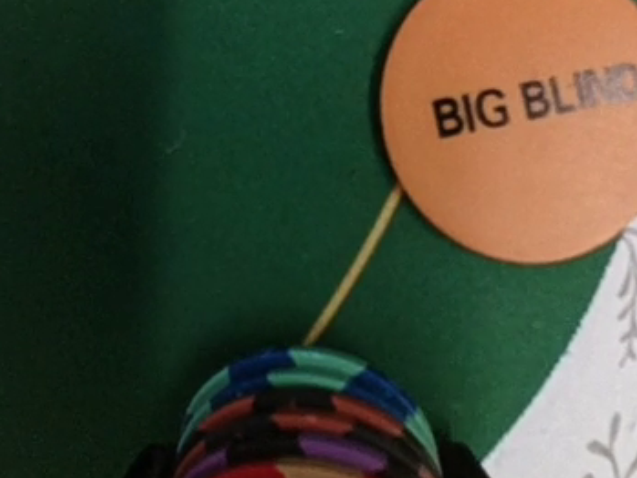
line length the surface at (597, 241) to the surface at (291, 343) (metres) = 0.051
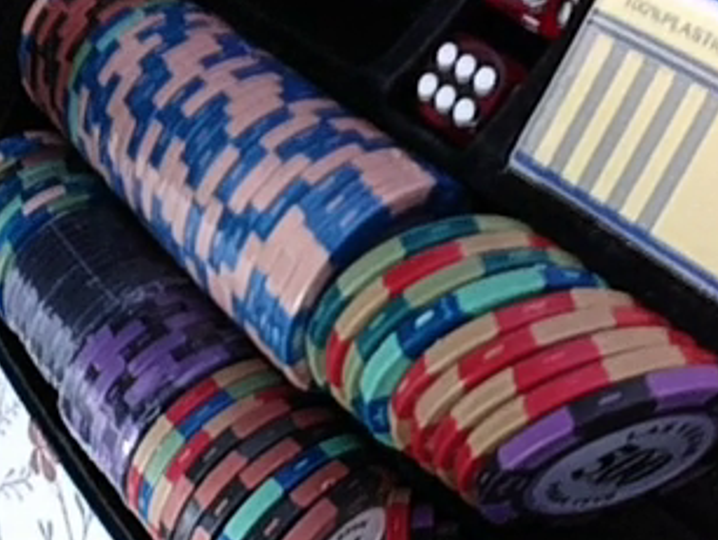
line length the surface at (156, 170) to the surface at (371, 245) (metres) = 0.043
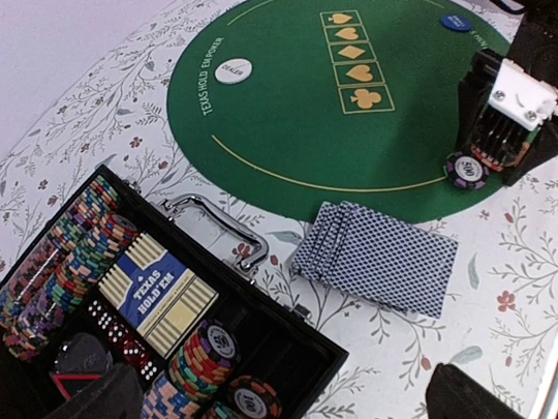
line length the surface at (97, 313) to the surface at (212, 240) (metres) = 0.121
